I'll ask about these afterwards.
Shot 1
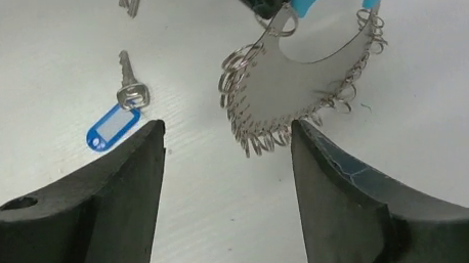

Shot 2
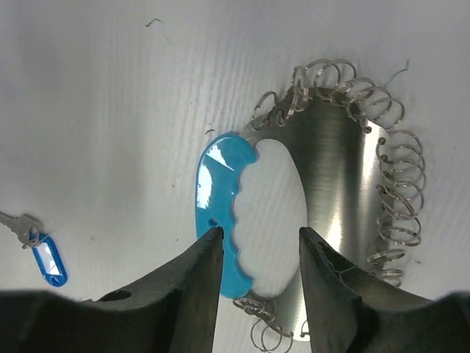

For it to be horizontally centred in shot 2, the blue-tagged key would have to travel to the right.
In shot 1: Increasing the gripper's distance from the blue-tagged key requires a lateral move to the right.
